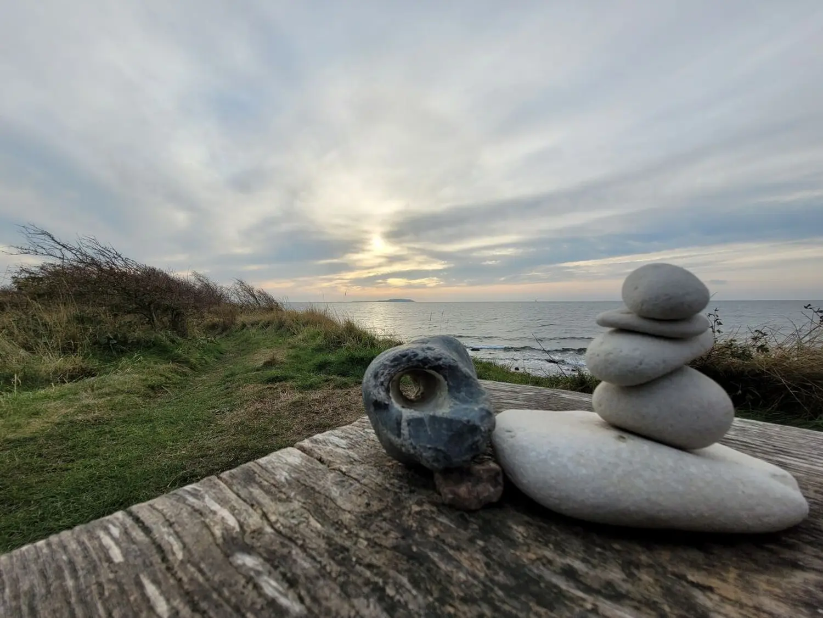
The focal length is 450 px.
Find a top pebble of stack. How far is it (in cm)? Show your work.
Pixel: (664, 293)
Edges: (623, 288), (709, 296)
Apparent span = sqrt((709 - 623)^2 + (296 - 288)^2) = 86 px
Actual span: about 3.5 cm
Distance from the camera = focal length * actual span / apparent span = 450 * 3.5 / 86 = 18.3 cm
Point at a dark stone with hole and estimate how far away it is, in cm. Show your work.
Pixel: (430, 406)
Edges: (388, 350), (470, 461)
Apparent span = sqrt((470 - 388)^2 + (461 - 350)^2) = 138 px
Actual span: about 6.4 cm
Distance from the camera = focal length * actual span / apparent span = 450 * 6.4 / 138 = 20.9 cm
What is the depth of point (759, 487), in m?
0.18
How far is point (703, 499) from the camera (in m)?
0.18
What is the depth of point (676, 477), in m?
0.18
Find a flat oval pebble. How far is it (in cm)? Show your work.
Pixel: (640, 476)
Edges: (495, 446), (808, 511)
Apparent span = sqrt((808 - 495)^2 + (511 - 446)^2) = 320 px
Actual span: about 13.3 cm
Distance from the camera = focal length * actual span / apparent span = 450 * 13.3 / 320 = 18.7 cm
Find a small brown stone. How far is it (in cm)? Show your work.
Pixel: (471, 484)
Edges: (439, 491), (502, 478)
Apparent span = sqrt((502 - 439)^2 + (491 - 478)^2) = 64 px
Actual span: about 2.9 cm
Distance from the camera = focal length * actual span / apparent span = 450 * 2.9 / 64 = 20.4 cm
